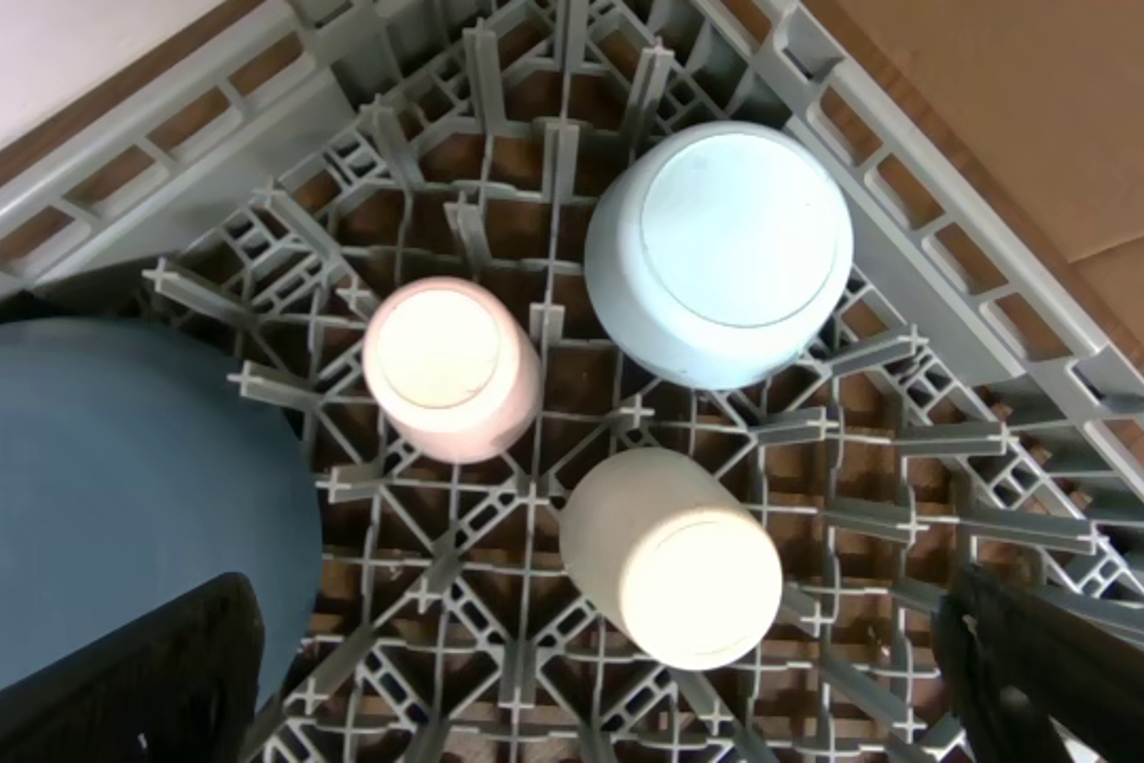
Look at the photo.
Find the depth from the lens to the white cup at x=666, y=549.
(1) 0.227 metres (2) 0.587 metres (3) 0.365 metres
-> (1) 0.227 metres
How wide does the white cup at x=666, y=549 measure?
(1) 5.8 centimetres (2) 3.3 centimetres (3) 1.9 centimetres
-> (1) 5.8 centimetres
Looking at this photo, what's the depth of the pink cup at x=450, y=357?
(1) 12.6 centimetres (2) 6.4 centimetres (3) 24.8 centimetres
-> (3) 24.8 centimetres
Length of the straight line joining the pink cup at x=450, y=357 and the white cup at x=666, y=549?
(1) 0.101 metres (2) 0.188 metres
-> (1) 0.101 metres
